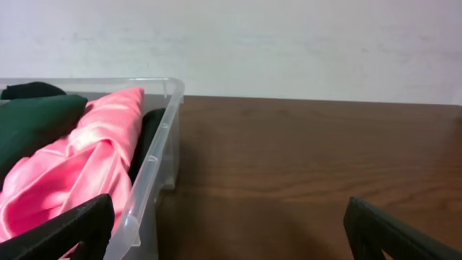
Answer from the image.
- Measure how far the pink garment at (79, 159) is from the gripper's fingertips. (Unit: meters)
- 0.144 metres
